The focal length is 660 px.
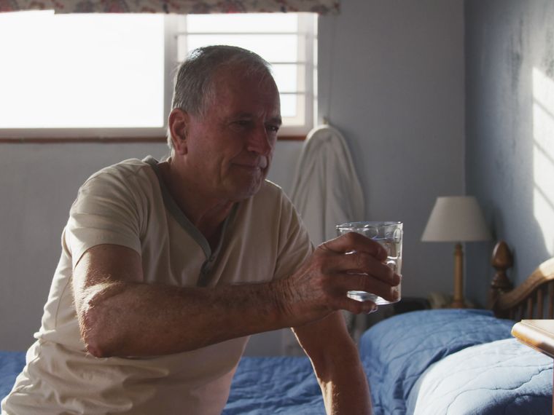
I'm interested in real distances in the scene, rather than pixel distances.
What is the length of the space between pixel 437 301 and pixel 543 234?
956 mm

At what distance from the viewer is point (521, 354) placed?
1.68m

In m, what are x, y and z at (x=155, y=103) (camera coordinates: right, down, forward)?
(-0.71, -0.61, 3.79)

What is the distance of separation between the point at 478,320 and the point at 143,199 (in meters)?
1.46

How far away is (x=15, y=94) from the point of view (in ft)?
12.5

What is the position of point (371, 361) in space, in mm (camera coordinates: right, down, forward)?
(357, 585, 2504)

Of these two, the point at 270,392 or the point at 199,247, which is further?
the point at 270,392

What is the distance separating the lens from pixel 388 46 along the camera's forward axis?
371 cm

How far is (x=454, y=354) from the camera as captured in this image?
1.89m

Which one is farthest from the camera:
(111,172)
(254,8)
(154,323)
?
(254,8)

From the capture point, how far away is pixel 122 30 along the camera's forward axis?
376cm

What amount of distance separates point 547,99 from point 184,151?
1.66 m

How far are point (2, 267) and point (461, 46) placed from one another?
288cm

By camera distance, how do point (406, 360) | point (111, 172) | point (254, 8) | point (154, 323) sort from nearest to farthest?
point (154, 323) < point (111, 172) < point (406, 360) < point (254, 8)

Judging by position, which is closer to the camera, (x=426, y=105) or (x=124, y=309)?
(x=124, y=309)

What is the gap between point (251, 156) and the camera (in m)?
1.23

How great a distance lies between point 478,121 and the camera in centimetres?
343

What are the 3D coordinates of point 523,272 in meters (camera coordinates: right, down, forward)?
(1.01, 0.27, 2.73)

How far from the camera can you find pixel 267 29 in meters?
3.77

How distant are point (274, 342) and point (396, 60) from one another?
173 cm

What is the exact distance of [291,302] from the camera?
813 millimetres

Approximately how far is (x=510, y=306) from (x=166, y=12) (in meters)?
2.35
